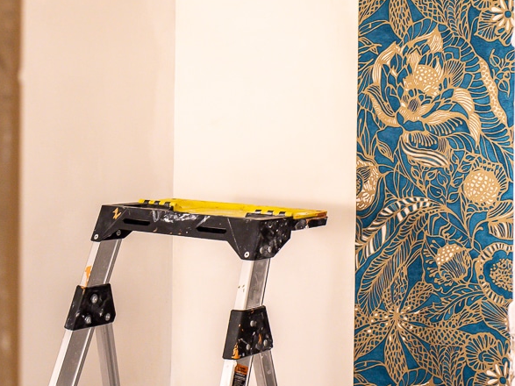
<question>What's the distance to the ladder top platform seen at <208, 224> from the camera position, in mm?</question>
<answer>2341</answer>
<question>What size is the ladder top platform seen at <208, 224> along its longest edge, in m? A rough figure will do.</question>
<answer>0.43</answer>
